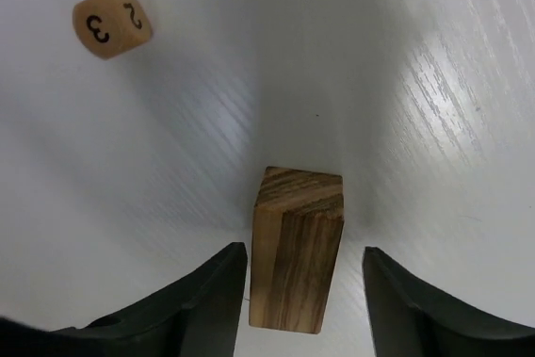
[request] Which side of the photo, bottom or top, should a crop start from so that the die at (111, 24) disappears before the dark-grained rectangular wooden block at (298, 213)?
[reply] Top
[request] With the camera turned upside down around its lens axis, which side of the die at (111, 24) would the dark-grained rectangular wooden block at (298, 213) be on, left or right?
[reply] Left
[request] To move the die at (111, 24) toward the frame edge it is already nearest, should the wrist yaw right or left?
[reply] Right
